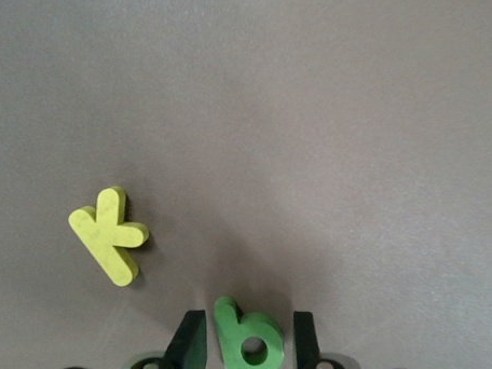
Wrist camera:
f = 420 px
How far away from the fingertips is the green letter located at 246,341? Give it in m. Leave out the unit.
0.004
